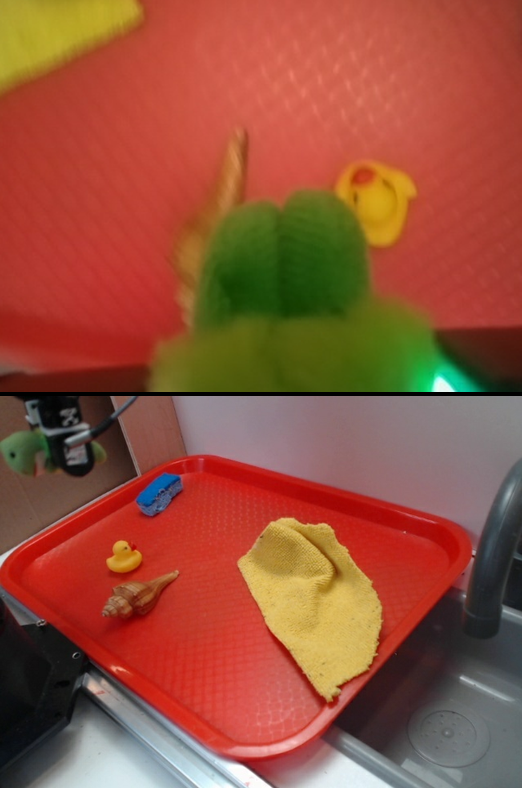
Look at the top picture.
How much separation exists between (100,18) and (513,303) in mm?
219

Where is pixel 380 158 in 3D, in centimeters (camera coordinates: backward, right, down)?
(-18.6, 5.1, -1.6)

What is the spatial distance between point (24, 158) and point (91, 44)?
5.8 cm

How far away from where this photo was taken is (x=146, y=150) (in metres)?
0.197

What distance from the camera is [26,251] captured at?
20.8 centimetres

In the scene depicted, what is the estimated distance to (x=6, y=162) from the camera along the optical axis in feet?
0.673

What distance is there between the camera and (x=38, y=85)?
0.658 ft

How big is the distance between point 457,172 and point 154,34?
14.2 centimetres

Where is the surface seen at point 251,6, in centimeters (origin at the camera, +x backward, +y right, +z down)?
(-18.8, -0.4, -7.8)

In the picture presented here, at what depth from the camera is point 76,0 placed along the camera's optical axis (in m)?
0.191

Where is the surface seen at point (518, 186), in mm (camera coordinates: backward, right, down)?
(-181, 111, -5)

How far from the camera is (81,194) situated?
0.202 meters

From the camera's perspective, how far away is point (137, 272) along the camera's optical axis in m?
0.202

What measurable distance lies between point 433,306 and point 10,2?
0.227 m

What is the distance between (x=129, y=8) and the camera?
19.1cm

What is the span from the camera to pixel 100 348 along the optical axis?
203mm

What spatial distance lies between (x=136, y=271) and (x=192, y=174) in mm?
52

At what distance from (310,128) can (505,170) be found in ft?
0.282
